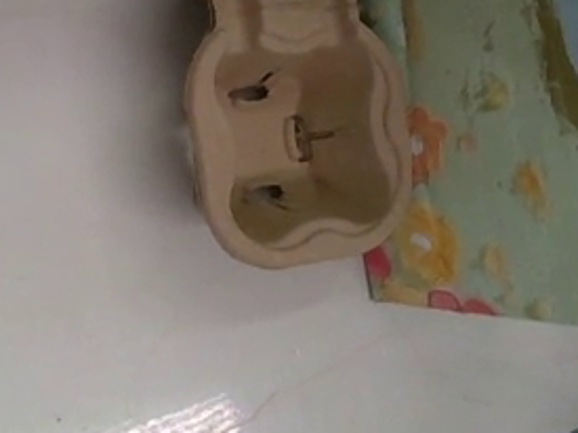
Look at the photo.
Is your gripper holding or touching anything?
I can't see my gripper in this view, so I can't tell whether it's holding or touching anything.
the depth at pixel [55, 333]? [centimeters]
33.1 cm
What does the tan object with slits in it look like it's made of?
It looks like it's made of molded paper pulp or cardboard.
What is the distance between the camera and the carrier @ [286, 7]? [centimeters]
33.9 cm
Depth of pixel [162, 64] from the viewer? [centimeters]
35.9 cm
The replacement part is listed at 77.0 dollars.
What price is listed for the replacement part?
77.0 dollars
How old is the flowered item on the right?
Can't tell from the photo.
